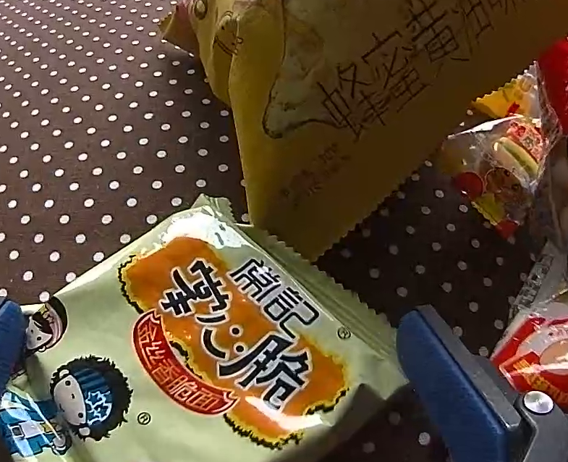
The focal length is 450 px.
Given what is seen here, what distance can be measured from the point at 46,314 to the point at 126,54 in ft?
0.500

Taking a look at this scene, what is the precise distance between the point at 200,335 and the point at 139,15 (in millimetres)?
206

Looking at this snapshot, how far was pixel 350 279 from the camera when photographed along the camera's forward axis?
0.139 m

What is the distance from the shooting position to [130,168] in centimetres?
15.8

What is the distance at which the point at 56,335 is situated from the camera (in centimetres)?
9.6

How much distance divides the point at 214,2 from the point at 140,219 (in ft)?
0.268

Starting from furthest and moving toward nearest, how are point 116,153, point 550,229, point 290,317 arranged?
point 116,153 → point 550,229 → point 290,317

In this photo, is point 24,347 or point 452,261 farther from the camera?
point 452,261

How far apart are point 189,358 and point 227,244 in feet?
0.102

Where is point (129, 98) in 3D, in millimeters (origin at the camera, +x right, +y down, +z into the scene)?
(-68, -58, 182)

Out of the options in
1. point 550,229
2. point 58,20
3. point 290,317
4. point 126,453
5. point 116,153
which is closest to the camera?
point 126,453

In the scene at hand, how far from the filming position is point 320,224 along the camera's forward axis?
0.432 ft

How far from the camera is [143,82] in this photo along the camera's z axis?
189mm

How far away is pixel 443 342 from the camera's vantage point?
3.74 inches

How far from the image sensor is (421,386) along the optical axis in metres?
0.099

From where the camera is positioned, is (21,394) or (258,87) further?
(258,87)

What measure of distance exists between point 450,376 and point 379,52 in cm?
8.4

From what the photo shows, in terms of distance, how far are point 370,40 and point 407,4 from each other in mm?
15

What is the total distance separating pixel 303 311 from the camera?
0.107 m

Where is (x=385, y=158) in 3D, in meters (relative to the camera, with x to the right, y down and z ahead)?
(0.030, -0.021, 0.128)

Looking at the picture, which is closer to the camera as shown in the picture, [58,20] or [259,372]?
[259,372]

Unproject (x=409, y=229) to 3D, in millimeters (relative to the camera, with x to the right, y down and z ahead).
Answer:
(44, 0, 151)

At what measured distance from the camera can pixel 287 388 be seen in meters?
0.096
